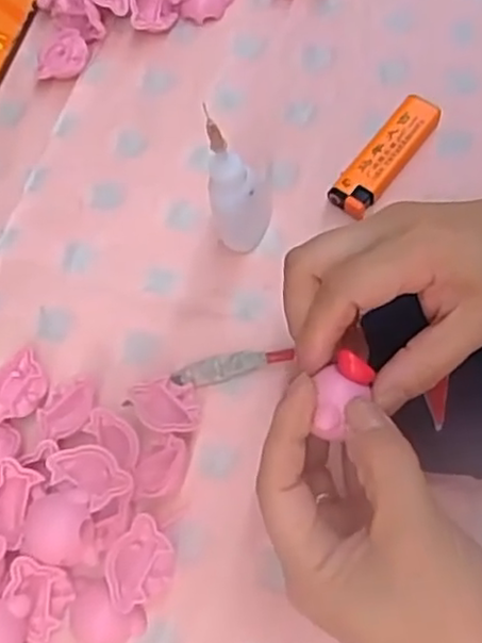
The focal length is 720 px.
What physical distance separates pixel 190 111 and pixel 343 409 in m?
0.224

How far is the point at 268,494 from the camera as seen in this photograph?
262mm

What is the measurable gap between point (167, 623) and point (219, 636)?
0.077ft

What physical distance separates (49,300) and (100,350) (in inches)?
1.57

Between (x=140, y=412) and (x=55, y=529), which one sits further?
(x=140, y=412)

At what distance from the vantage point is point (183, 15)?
1.419ft

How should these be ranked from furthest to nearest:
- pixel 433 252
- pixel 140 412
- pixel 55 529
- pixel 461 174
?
pixel 461 174 > pixel 140 412 > pixel 55 529 > pixel 433 252

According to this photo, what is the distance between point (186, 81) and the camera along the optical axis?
42.3cm

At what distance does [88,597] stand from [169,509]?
4.9cm

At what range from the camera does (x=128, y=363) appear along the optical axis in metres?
0.370

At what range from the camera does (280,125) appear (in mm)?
408

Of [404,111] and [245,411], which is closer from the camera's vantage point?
[245,411]

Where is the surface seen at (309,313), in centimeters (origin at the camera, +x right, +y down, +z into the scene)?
(2.7, -0.3, 28.1)

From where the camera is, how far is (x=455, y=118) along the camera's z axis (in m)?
0.395

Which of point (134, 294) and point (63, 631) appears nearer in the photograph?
point (63, 631)

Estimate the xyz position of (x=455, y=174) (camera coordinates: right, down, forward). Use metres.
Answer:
(0.120, -0.083, 0.387)

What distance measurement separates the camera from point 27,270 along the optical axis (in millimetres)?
392

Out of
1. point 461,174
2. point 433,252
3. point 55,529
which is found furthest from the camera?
point 461,174

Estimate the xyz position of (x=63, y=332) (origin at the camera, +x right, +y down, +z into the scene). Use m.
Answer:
(-0.091, 0.005, 0.380)

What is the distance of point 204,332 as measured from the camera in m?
0.368

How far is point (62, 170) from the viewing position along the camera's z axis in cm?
40.9

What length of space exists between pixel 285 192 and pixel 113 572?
20.8 cm

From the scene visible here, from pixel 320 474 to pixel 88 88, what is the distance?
10.44 inches
